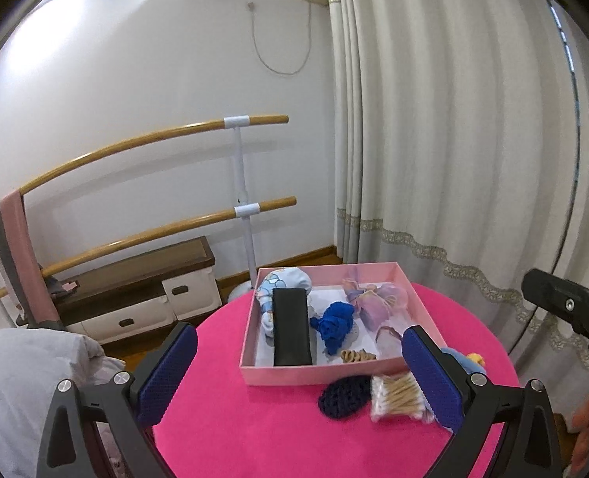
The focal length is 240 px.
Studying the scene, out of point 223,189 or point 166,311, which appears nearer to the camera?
point 166,311

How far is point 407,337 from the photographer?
0.097m

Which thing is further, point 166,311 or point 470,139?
point 166,311

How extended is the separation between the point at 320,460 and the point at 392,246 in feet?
4.440

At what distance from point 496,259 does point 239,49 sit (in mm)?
1762

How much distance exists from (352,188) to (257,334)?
130.0 cm

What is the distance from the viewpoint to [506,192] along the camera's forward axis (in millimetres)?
703

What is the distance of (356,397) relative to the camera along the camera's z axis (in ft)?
0.857

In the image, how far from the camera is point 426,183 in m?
1.063

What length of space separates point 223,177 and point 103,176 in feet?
2.523

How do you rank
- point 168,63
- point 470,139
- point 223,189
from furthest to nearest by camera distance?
point 223,189 → point 168,63 → point 470,139

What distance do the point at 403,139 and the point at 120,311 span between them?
1.768 metres

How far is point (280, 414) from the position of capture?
0.844 ft

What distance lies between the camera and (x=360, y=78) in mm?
1157

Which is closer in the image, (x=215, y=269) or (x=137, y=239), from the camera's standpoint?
(x=137, y=239)

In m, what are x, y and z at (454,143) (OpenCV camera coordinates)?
(0.722, -0.450, 0.894)

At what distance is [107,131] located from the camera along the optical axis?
99.0 centimetres

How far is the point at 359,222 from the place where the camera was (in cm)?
159.1

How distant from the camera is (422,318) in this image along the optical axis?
356 millimetres

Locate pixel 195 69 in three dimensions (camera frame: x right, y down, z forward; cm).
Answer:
(-57.3, -99.0, 109.1)

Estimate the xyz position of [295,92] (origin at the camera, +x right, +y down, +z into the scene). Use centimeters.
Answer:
(0.4, -98.3, 143.9)

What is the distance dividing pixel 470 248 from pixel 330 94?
4.472 ft

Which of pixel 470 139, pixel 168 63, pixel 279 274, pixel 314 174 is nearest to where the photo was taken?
pixel 279 274
